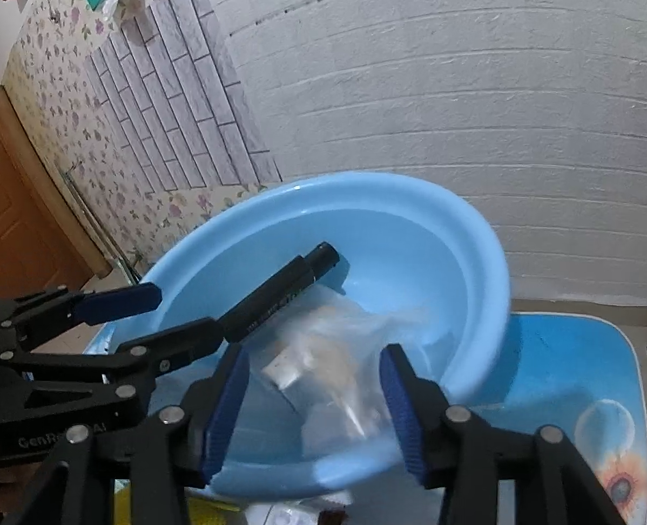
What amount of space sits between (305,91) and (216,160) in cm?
36.9

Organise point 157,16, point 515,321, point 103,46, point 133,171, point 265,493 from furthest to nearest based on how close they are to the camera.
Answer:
point 133,171
point 103,46
point 157,16
point 515,321
point 265,493

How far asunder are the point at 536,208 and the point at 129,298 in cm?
72.1

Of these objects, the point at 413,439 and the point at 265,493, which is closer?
the point at 413,439

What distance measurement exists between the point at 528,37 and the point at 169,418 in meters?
0.65

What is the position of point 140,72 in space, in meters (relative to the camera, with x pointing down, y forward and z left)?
(-0.561, 0.744, 0.532)

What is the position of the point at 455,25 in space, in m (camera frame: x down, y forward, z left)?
(-0.409, 0.431, -0.230)

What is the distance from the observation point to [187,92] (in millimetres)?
749

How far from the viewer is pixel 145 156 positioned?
1.00 meters

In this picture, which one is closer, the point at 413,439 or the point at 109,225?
the point at 413,439

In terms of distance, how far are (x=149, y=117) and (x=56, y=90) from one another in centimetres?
65.5

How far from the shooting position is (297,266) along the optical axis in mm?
266

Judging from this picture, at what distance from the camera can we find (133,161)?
41.05 inches

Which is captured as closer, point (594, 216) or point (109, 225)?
point (594, 216)

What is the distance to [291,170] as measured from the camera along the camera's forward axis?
2.660ft

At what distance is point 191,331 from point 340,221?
17.8cm

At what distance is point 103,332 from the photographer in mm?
381

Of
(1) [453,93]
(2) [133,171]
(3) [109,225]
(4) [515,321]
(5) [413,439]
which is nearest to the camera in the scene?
(5) [413,439]

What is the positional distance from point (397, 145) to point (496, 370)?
550mm

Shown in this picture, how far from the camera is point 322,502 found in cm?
16.7

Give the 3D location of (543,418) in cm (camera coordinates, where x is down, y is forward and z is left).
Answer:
(10.0, 16.2, -14.2)

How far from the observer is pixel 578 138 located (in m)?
0.45

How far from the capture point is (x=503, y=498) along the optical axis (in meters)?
0.13
